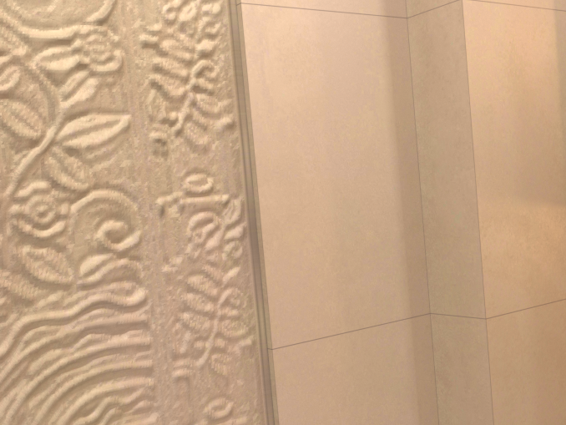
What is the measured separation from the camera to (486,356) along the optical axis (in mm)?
1505

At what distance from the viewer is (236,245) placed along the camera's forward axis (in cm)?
137

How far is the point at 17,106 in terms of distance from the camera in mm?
1151

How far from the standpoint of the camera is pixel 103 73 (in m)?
1.23

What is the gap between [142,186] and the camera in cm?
126

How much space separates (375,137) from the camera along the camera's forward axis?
5.06 ft

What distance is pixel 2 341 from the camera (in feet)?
3.68

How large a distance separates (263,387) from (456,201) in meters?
0.55

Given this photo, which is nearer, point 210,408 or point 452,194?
point 210,408

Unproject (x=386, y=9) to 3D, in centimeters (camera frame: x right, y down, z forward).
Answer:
(22, -42, 158)

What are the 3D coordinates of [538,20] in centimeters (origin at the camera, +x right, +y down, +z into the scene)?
(55, -41, 163)

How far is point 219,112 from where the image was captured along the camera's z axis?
1358 millimetres

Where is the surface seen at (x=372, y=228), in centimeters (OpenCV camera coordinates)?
(18, 3, 153)

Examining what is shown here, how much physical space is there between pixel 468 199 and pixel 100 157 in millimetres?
740

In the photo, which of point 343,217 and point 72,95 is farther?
point 343,217

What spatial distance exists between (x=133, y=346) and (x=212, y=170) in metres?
0.34

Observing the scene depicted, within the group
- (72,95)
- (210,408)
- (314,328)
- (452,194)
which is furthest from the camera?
(452,194)

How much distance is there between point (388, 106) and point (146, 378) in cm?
75

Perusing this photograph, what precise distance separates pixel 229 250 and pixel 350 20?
0.54 metres

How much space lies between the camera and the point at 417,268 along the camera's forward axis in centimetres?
160

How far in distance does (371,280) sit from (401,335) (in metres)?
0.15

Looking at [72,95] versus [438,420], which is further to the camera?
[438,420]

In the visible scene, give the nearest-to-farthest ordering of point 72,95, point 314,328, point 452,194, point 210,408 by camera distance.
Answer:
point 72,95 → point 210,408 → point 314,328 → point 452,194
